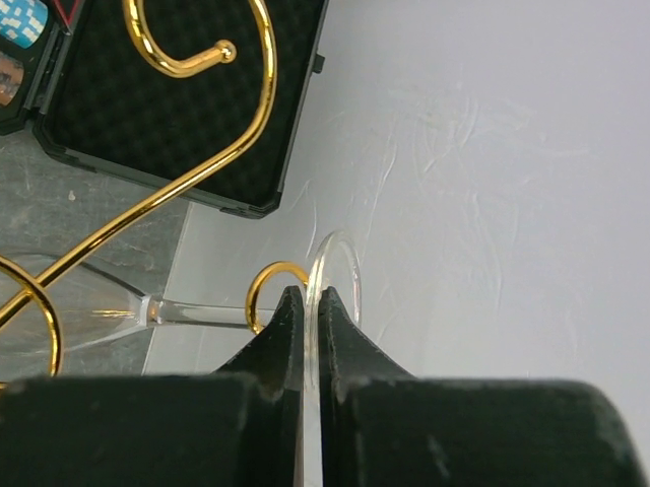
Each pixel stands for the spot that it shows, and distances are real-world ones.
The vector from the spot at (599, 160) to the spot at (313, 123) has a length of 12.7 in.
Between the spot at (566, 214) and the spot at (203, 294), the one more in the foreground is the spot at (566, 214).
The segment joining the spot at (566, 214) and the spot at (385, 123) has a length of 8.7 in.
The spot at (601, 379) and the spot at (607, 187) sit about 6.7 in from each other.
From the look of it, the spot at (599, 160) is 16.0 in from the camera.
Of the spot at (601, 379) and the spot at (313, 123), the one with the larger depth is the spot at (313, 123).
